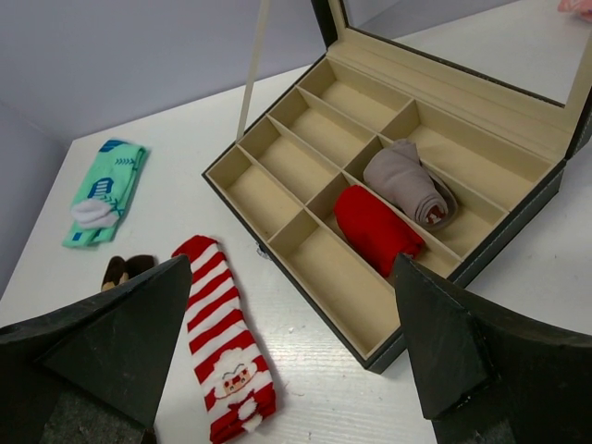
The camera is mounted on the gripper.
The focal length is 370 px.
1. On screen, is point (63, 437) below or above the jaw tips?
below
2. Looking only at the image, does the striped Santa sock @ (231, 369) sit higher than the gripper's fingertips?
no
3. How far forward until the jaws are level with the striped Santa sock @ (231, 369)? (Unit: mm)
46 mm
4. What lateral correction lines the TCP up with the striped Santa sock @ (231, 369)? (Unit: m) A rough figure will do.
left by 0.07 m
